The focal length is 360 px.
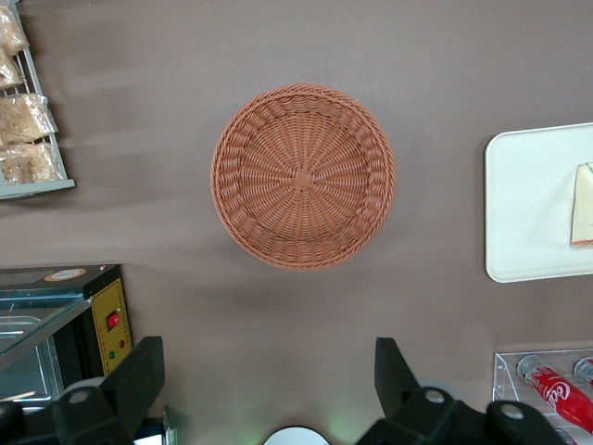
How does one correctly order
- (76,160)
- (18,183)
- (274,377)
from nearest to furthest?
(18,183) → (76,160) → (274,377)

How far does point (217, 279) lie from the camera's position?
665mm

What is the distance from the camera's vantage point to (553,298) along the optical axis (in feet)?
2.165

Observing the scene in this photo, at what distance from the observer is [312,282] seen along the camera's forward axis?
0.662m

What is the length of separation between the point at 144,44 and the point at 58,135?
21.7 centimetres

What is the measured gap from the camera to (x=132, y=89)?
59.8 cm

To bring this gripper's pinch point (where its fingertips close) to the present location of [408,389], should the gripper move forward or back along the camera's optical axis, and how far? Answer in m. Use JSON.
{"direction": "back", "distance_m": 0.052}

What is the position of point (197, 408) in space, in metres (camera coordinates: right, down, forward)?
(-0.205, 0.366, 0.722)

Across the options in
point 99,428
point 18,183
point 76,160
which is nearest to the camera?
point 99,428

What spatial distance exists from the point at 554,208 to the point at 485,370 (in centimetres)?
33.0

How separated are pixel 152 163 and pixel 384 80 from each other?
0.417m

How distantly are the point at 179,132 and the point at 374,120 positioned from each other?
12.83 inches

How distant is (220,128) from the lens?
608mm

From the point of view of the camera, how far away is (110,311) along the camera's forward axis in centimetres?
61.4

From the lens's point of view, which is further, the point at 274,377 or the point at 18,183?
the point at 274,377

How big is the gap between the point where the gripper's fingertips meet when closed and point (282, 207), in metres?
0.466

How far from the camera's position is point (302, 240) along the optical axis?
2.062ft

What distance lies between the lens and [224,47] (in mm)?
582

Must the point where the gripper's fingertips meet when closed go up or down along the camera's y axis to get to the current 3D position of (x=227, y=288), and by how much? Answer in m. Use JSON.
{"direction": "down", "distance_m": 0.062}

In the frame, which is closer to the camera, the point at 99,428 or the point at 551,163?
the point at 99,428

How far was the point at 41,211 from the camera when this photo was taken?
64.4cm

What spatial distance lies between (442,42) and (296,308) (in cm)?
51.6

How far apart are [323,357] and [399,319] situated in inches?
6.41

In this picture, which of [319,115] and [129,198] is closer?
[319,115]

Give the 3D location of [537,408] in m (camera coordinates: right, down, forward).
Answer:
(0.466, 0.353, 0.698)

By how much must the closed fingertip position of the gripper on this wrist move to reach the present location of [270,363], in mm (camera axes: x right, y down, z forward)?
(-44, 213, 535)

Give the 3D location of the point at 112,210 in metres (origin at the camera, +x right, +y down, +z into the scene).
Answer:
(-0.334, -0.030, 0.642)
